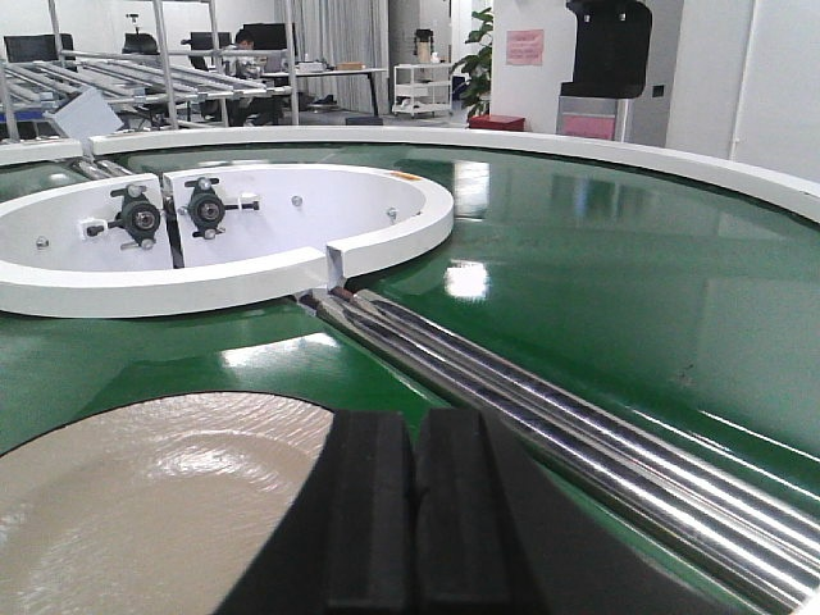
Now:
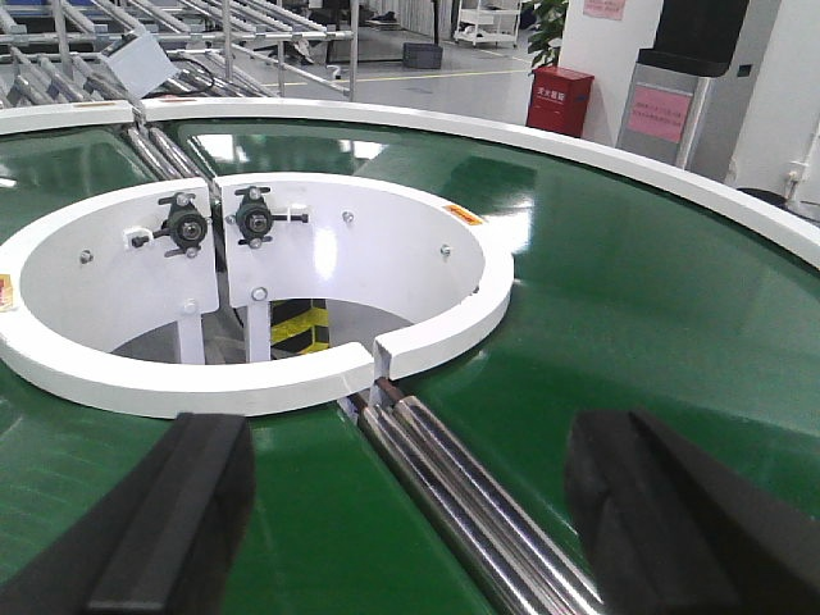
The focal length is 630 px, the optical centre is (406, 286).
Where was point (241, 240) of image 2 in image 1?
[195, 232]
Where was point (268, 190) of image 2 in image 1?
[217, 181]
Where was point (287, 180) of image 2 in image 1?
[235, 170]
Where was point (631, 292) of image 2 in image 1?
[565, 218]
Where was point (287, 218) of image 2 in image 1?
[238, 207]
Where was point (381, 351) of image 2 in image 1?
[332, 254]
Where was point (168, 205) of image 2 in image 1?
[120, 197]
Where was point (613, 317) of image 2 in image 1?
[550, 232]
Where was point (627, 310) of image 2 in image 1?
[563, 227]
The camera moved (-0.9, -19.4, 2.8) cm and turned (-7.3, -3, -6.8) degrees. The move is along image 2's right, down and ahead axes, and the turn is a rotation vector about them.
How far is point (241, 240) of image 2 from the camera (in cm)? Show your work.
In image 1: (195, 232)
Lens distortion: small
With the camera's turn undone = (195, 232) rotated by (7.3, 3, 6.8) degrees = (240, 128)
Disparity in y = 128 − 240 = -112 px
Pixels from centre = 128 − 286 = -158 px
Depth = (focal length × move down − pixels from centre × move ahead) / disparity = (630 × (-19.4) − (-158) × 2.8) / (-112) = (-12222 − (-442.4)) / (-112) = -11779.6 / (-112) = 105.2 cm
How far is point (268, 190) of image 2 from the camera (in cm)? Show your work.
In image 1: (217, 181)
Lens distortion: small
With the camera's turn undone = (217, 181) rotated by (7.3, 3, 6.8) degrees = (266, 78)
Disparity in y = 78 − 190 = -112 px
Pixels from centre = 78 − 286 = -208 px
Depth = (focal length × move down − pixels from centre × move ahead) / disparity = (630 × (-19.4) − (-208) × 2.8) / (-112) = (-12222 − (-582.4)) / (-112) = -11639.6 / (-112) = 103.9 cm
